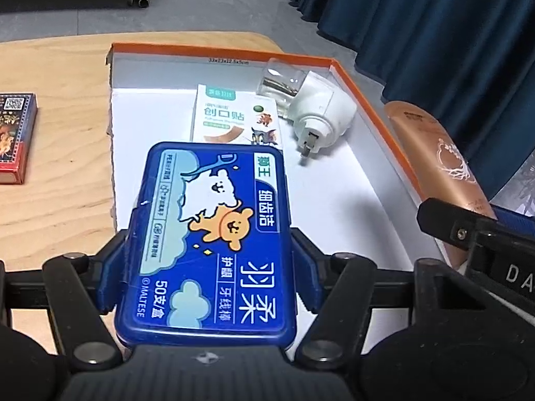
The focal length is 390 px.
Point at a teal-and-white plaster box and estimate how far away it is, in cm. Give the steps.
Position in the image: (232, 117)
Edges: (194, 112), (278, 119)
Size in pixels = √((278 - 194)² + (119 - 112)²) = 84 px
Actual size ≈ 6.9 cm
Distance = focal length × actual size / size in pixels = 390 × 6.9 / 84 = 32.0 cm
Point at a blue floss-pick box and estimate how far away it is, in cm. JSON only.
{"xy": [212, 231], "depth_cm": 13.3}
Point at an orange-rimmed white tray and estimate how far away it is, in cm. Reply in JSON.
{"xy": [366, 110], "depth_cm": 33.7}
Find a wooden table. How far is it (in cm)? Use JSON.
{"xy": [5, 210], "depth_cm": 24.1}
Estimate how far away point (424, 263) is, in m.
0.089
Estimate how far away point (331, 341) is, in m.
0.064
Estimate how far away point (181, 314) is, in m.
0.111
